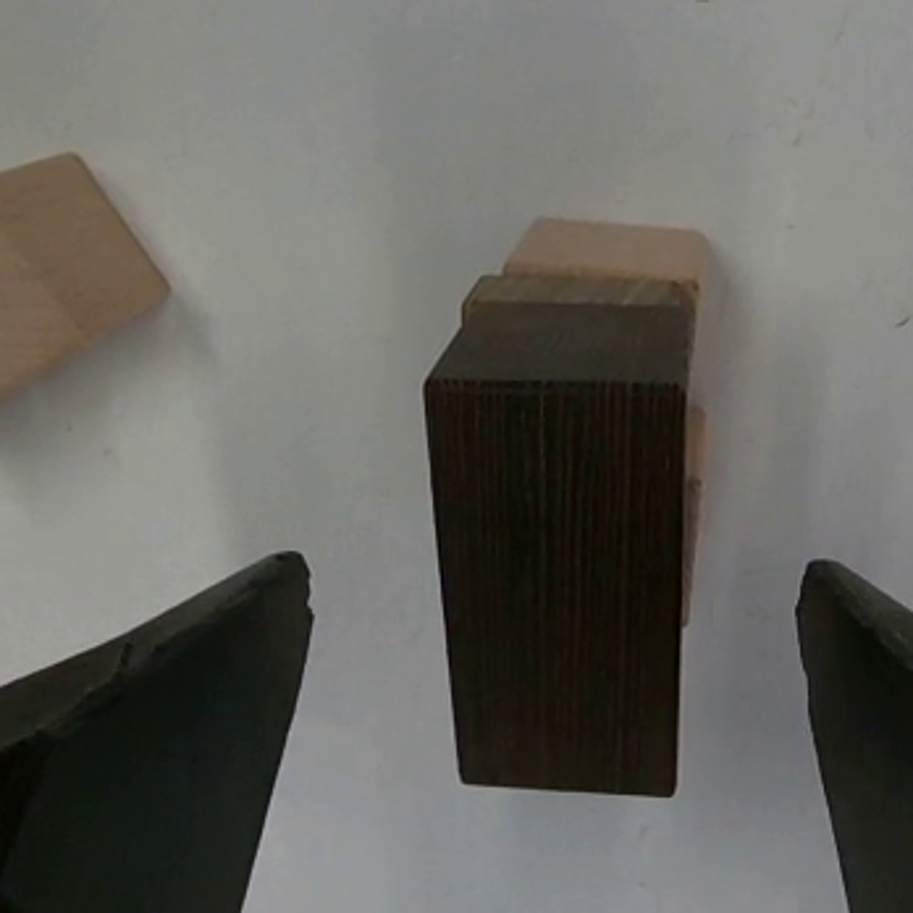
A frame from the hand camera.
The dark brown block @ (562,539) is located 28 mm from the end effector's fingertips.
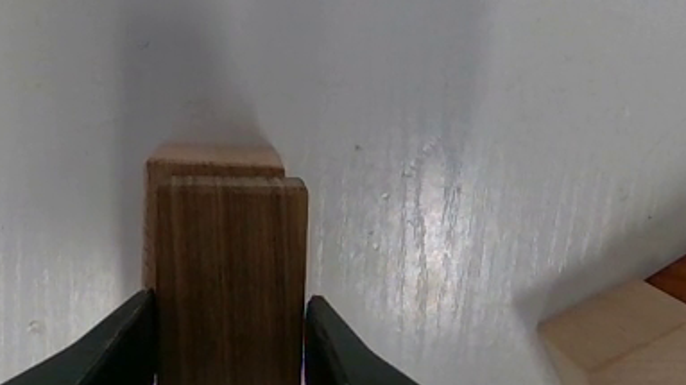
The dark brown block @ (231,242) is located 20 mm from the end effector's fingertips.
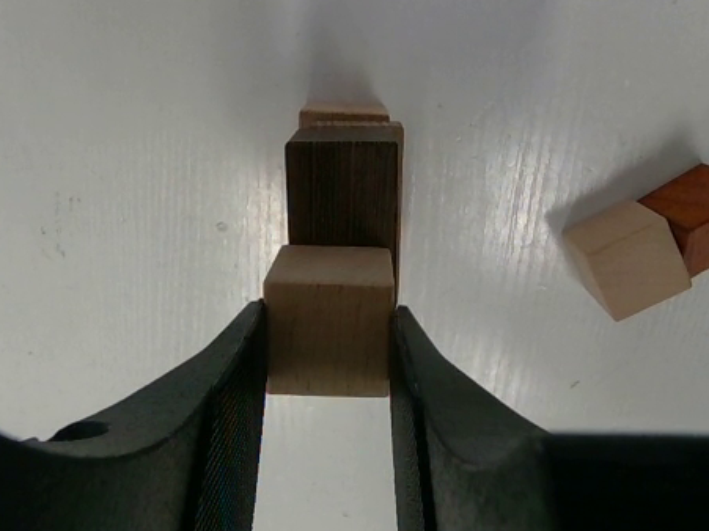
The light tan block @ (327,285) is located 13 mm from the end effector's fingertips.
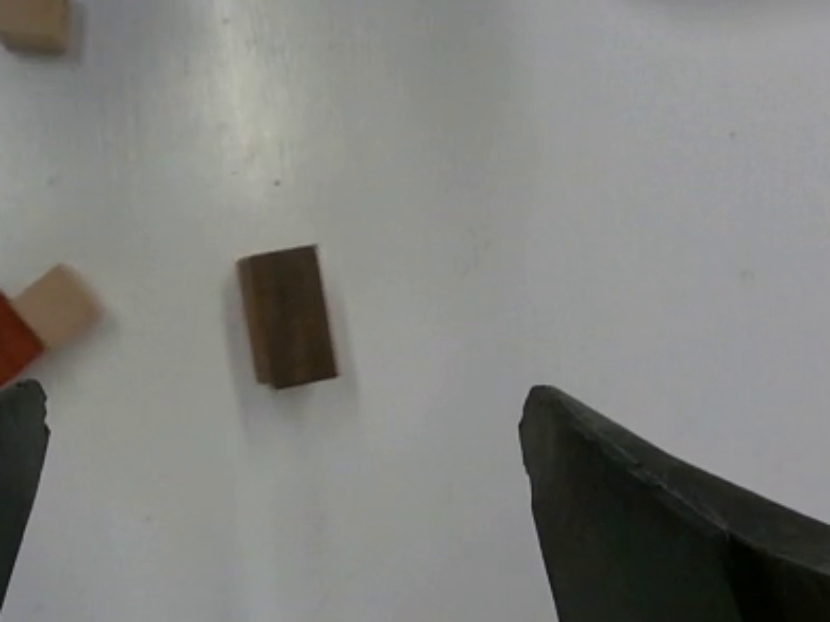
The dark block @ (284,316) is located 213 mm from the end effector's fingertips.
